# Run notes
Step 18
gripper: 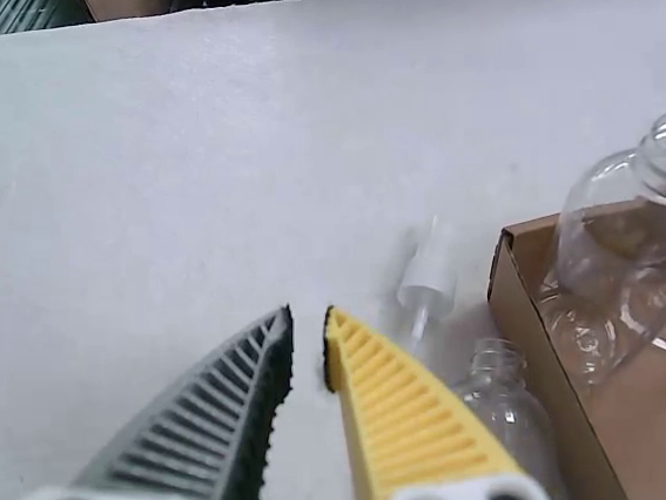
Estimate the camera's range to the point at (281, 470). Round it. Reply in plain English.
20 centimetres, roughly.
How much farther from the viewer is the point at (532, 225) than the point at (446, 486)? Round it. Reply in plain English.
That's about 11 centimetres.
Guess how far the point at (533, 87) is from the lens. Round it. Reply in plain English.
It's roughly 30 centimetres from the lens.
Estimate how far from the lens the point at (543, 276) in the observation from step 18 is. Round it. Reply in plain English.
21 centimetres from the camera.
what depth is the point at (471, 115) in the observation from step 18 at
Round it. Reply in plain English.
Roughly 29 centimetres from the viewpoint.
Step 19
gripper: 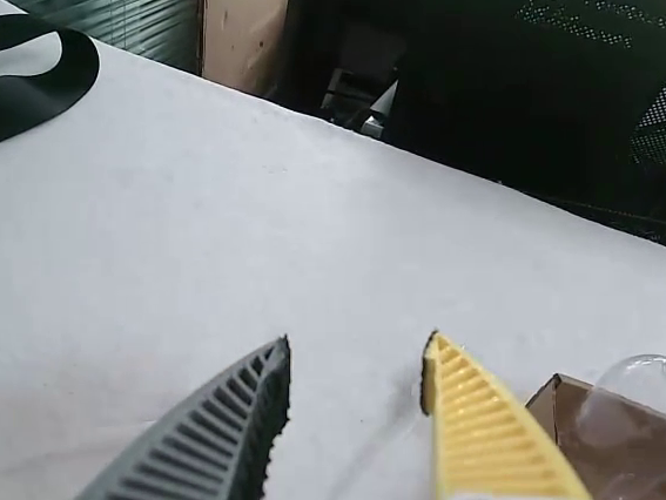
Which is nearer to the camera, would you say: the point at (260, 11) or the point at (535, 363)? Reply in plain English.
The point at (535, 363), by the look of it.
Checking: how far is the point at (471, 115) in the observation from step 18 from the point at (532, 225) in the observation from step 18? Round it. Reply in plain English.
Around 12 centimetres.
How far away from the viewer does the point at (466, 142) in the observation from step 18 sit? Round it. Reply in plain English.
It's 28 centimetres away.
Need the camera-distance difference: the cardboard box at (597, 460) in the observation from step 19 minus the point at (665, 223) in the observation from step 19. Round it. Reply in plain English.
Something like -34 centimetres.
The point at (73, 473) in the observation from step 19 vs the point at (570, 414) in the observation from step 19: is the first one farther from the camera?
No
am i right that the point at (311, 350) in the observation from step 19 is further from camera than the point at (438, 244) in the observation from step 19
No
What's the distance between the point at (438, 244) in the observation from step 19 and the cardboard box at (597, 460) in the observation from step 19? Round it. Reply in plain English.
They're about 17 centimetres apart.
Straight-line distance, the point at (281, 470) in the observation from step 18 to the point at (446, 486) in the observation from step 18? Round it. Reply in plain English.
That's roughly 13 centimetres.
